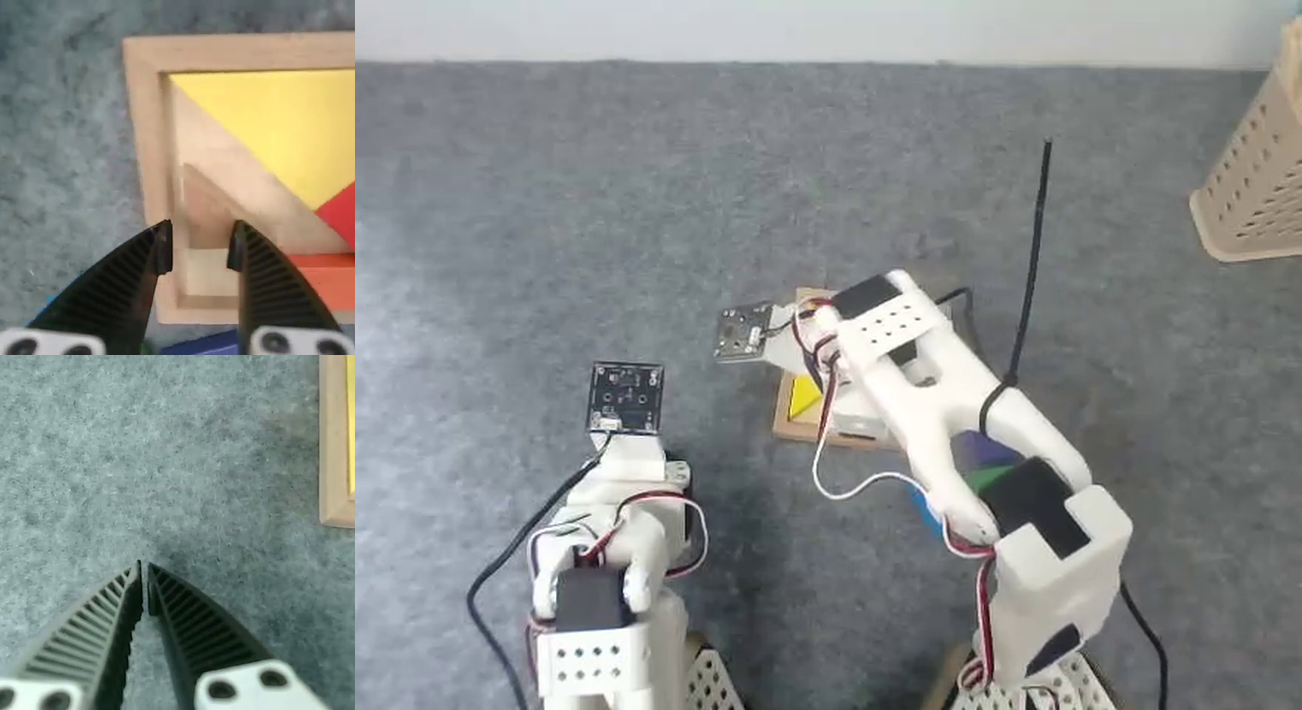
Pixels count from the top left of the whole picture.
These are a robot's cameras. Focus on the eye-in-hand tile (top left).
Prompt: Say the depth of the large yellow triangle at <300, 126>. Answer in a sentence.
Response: In this image, the depth of the large yellow triangle at <300, 126> is roughly 11.0cm.

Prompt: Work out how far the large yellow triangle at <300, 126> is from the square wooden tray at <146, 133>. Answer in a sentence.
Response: The distance from the large yellow triangle at <300, 126> to the square wooden tray at <146, 133> is 5.1cm.

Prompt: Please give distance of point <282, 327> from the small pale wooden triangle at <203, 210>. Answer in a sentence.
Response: The small pale wooden triangle at <203, 210> lies at a distance from point <282, 327> of about 5.9cm.

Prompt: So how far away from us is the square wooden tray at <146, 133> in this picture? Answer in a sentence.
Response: The scene depth at the square wooden tray at <146, 133> is 11.2cm.

